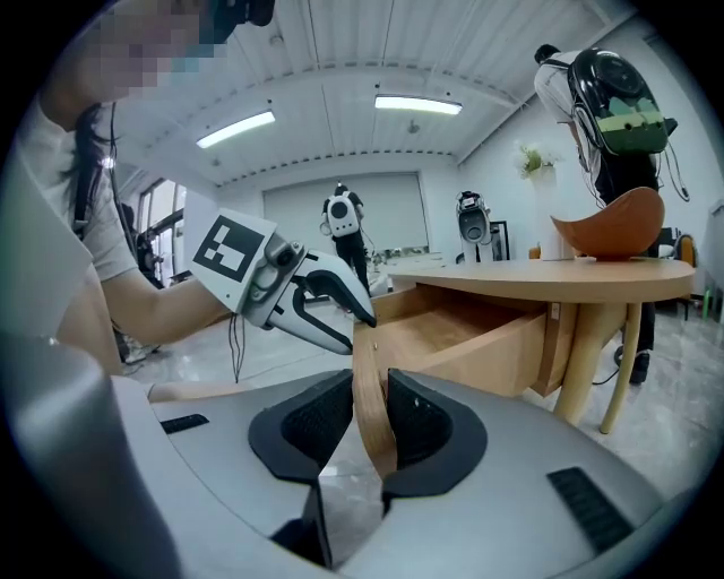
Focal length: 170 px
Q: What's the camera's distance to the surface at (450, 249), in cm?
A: 334.7 centimeters or so.
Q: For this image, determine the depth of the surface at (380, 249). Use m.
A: I'd estimate 3.462 meters.
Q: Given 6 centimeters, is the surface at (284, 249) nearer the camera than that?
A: No
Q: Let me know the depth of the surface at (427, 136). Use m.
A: About 2.461 meters from the camera.
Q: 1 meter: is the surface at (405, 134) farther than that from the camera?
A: Yes
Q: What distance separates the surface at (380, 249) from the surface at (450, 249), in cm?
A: They're about 147.5 centimeters apart.
